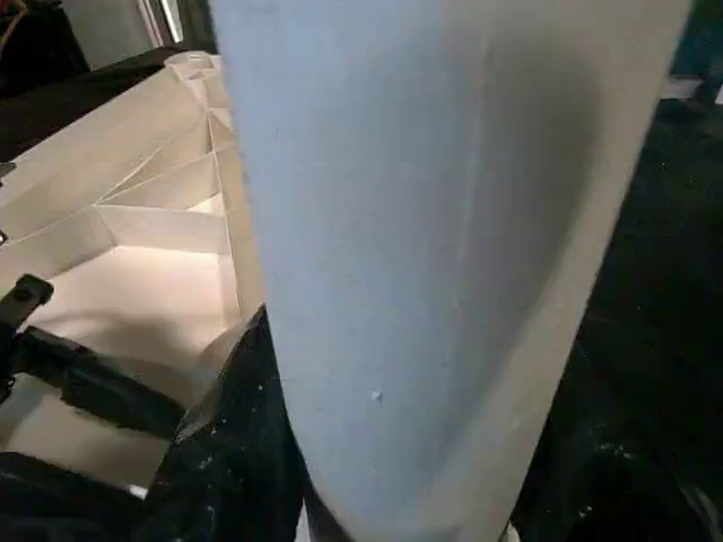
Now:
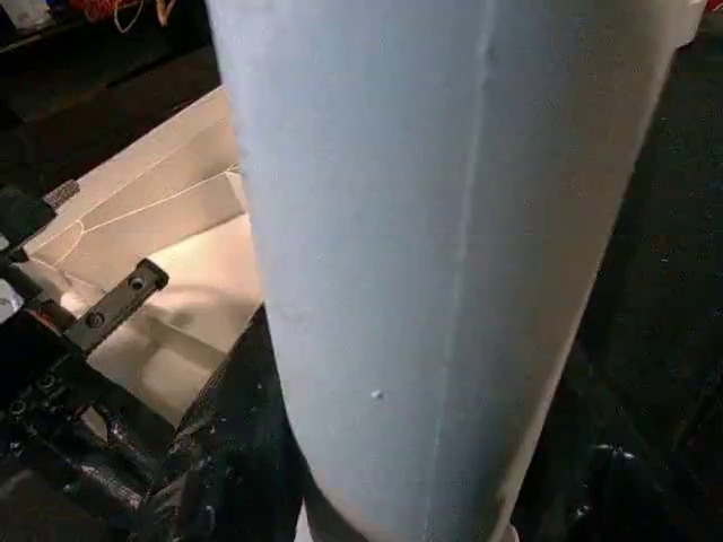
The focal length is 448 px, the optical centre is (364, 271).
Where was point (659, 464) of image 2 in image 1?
on the gripper
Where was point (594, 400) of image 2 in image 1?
on the gripper
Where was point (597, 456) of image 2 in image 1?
on the gripper
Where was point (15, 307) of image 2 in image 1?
out of view
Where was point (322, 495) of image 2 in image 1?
on the gripper
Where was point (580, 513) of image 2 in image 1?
on the gripper
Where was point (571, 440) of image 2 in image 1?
on the gripper
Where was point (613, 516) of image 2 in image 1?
on the gripper
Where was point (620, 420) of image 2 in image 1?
on the gripper
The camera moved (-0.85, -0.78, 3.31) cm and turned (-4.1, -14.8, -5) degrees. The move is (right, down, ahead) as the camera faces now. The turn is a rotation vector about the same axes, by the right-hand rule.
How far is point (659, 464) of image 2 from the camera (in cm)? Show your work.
Match in image 1: it moves with the camera, so can't triangulate
Depth by eye ≈ 6.0 cm
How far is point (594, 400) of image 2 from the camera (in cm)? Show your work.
Match in image 1: it moves with the camera, so can't triangulate
Depth by eye ≈ 7.0 cm
